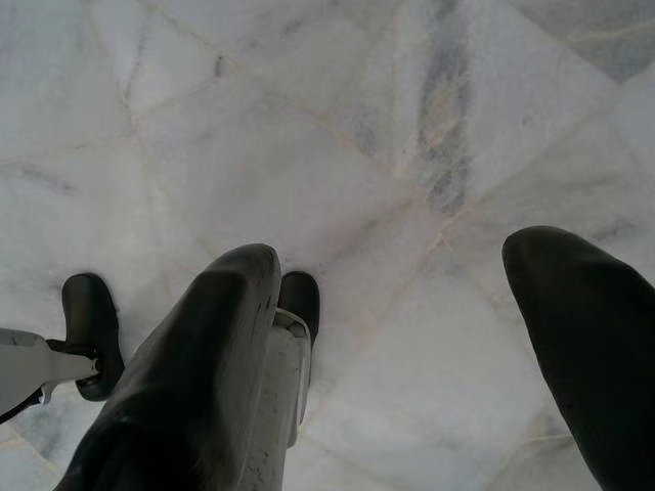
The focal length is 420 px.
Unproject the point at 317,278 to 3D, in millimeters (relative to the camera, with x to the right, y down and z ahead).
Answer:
(-12, 59, 640)

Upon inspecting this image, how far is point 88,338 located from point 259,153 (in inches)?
14.57

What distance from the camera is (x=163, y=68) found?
2.085 ft

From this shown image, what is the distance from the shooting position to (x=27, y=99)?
64.1cm

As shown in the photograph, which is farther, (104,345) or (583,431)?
(104,345)

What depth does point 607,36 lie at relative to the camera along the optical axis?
24.84 inches

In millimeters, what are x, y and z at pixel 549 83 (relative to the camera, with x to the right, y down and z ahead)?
(344, -242, 632)

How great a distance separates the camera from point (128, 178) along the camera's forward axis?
64.2 cm

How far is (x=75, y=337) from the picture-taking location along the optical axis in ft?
1.982

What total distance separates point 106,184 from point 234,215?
0.674 feet

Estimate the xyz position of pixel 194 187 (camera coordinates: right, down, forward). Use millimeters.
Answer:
(-202, -82, 641)

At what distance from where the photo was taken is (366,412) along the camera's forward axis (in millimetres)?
650

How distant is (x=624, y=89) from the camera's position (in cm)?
63.3

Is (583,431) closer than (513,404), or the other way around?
(583,431)

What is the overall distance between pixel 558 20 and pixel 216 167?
571 millimetres

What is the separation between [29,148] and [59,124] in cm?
6.2

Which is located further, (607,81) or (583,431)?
(607,81)

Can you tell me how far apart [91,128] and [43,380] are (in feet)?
1.225

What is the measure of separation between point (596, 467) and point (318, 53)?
0.650 meters

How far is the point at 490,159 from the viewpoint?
24.93 inches

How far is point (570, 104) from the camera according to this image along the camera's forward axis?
2.078 feet
